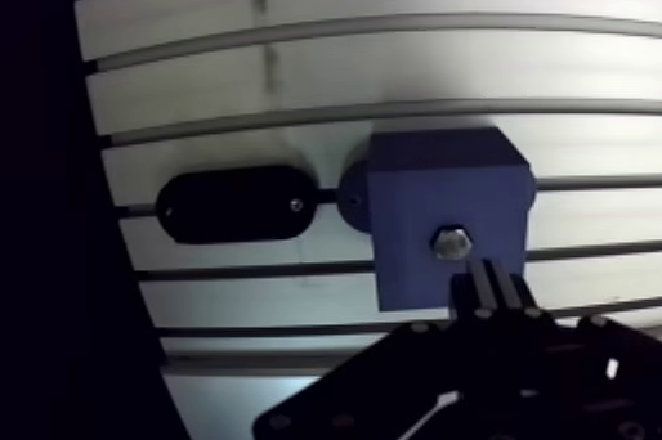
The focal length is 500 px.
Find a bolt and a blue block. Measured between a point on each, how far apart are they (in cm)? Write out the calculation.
Bolt: pixel (451, 241), depth ≈ 23.1 cm
Blue block: pixel (441, 205), depth ≈ 22.5 cm
Difference in the image plane ≈ 1.7 cm
Depth difference = 23.1 - 22.5 = 0.6 cm
Distance = √(difference in the image plane² + depth difference²) = √(1.7² + 0.6²) = 1.8 cm
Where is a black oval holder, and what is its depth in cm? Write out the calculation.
Location: (235, 205)
Edges: (241, 167), (245, 241)
Size in pixels = √((245 - 241)² + (241 - 167)²) = 74 px
Physical size ≈ 4.4 cm
Depth = focal length · physical size / size in pixels = 500 · 4.4 / 74 = 29.7 cm
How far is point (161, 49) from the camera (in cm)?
25.8
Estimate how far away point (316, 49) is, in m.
0.259
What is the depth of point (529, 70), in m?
0.266
